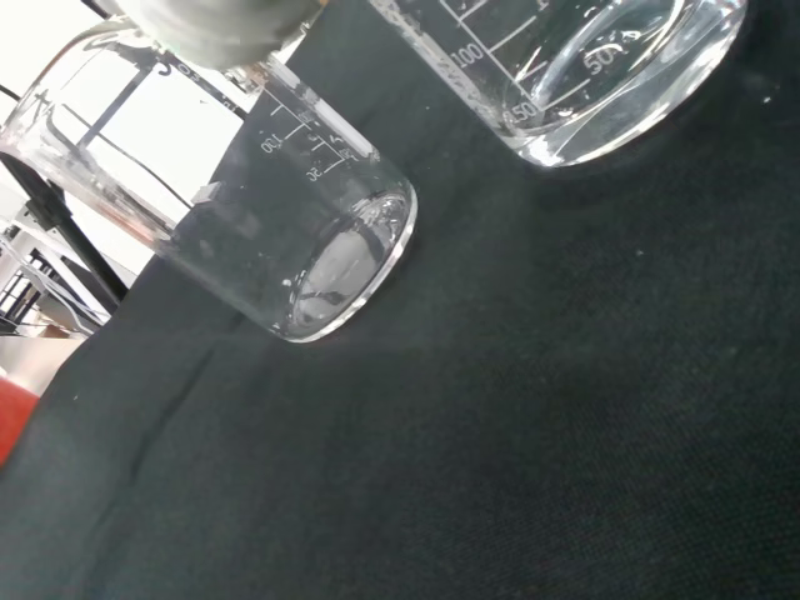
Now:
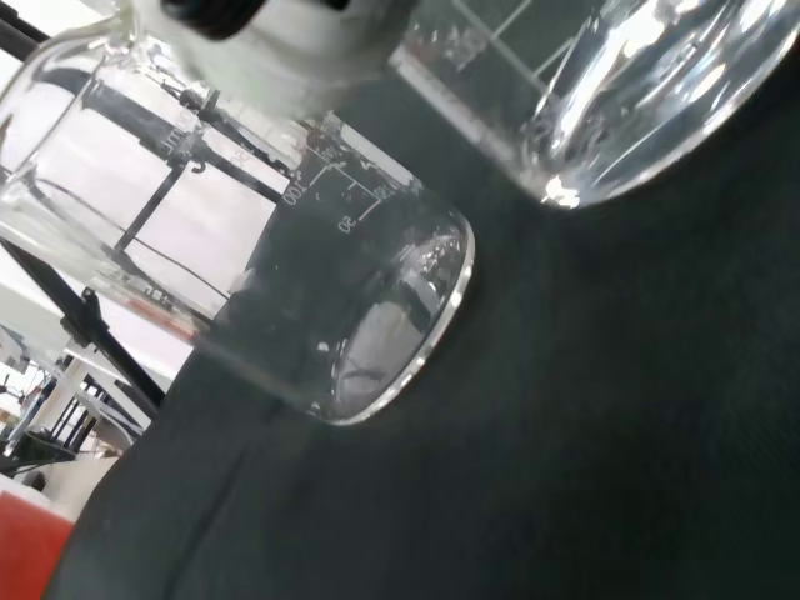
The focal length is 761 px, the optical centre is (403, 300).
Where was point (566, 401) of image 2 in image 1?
[466, 347]
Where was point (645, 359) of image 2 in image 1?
[522, 324]
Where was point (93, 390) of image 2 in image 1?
[37, 263]
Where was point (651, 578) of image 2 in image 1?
[497, 472]
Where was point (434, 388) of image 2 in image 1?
[373, 321]
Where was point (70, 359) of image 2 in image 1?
[17, 230]
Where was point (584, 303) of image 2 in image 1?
[491, 272]
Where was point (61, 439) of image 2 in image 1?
[3, 309]
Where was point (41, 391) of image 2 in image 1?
out of view
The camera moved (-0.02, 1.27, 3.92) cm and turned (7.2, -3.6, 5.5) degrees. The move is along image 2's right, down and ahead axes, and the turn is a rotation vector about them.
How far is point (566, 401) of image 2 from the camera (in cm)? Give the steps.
Same point in image 1: (466, 347)
Lens distortion: small
Without the rotation = (466, 347) rotated by (-7.2, 3.6, -5.5) degrees = (525, 436)
Parallax in x = 525 - 566 = -41 px
Pixels from centre = 525 - 403 = 122 px
Depth = (focal length * move right - pixels from centre * move ahead) / parallax = (761 * (-0.02) - 122 * 3.92) / (-41) = (-15.22 - 478.24) / (-41) = -493.46 / (-41) = 12.0 cm
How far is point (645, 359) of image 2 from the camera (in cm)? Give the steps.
Same point in image 1: (522, 324)
Lens distortion: small
Without the rotation = (522, 324) rotated by (-7.2, 3.6, -5.5) degrees = (580, 407)
Parallax in x = 580 - 645 = -65 px
Pixels from centre = 580 - 403 = 177 px
Depth = (focal length * move right - pixels from centre * move ahead) / parallax = (761 * (-0.02) - 177 * 3.92) / (-65) = (-15.22 - 693.84) / (-65) = -709.06 / (-65) = 10.9 cm
